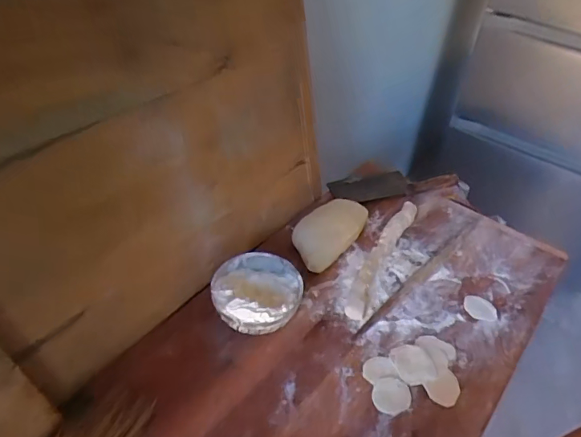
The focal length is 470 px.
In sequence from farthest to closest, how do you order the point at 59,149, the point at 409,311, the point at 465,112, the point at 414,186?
the point at 465,112, the point at 414,186, the point at 409,311, the point at 59,149

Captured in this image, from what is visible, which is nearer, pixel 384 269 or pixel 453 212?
pixel 384 269

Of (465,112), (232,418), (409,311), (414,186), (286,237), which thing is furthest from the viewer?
(465,112)

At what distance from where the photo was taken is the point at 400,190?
1064 millimetres

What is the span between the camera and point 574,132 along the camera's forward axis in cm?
161.8

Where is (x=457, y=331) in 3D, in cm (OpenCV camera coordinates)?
(28.1, 19.1, 78.8)

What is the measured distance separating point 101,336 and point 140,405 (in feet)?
0.408

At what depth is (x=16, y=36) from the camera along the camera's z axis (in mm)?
540

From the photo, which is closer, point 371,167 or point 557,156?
point 371,167

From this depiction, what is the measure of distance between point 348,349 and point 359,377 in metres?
0.052

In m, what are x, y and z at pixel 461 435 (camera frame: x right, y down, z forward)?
(0.239, 0.304, 0.652)

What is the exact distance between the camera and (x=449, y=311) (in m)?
0.822

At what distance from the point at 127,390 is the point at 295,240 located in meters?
0.383

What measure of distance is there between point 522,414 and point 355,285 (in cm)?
95.7

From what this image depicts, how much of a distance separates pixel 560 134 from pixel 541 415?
93.3 centimetres

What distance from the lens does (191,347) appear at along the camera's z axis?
0.735 meters

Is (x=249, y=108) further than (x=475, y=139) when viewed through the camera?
No

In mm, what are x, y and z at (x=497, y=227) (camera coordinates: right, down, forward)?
(440, 20, 988)

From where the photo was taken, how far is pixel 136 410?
638mm

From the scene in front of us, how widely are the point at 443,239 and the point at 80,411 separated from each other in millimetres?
707

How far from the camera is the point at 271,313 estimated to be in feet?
2.317

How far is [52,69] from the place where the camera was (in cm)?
56.5

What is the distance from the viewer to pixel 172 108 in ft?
2.258
